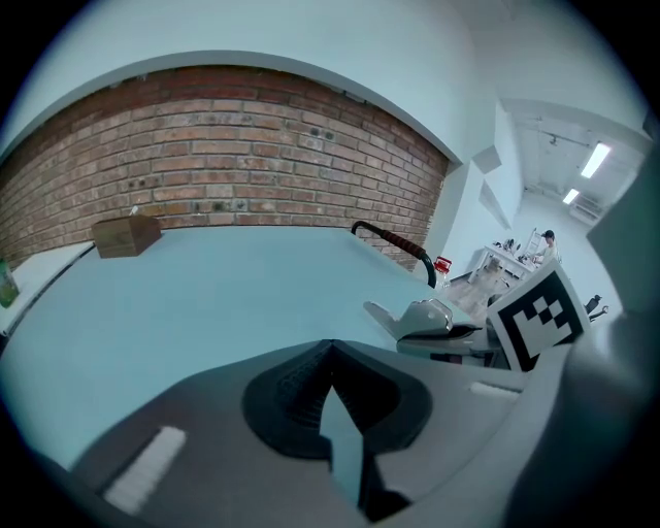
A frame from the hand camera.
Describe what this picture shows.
A fisheye view over a gripper shows a pale table with a wooden block, a curved dark handle and a shiny metal object, with a brick wall behind and a person in a white room in the background.
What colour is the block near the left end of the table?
The block is brown.
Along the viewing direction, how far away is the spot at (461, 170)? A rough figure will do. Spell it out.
Thirty-five inches.
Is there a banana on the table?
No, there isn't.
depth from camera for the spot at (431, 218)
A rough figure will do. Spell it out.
Forty-six inches.
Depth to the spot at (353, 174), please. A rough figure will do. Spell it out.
Twenty-nine inches.
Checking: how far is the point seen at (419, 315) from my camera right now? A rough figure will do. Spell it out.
Six inches.
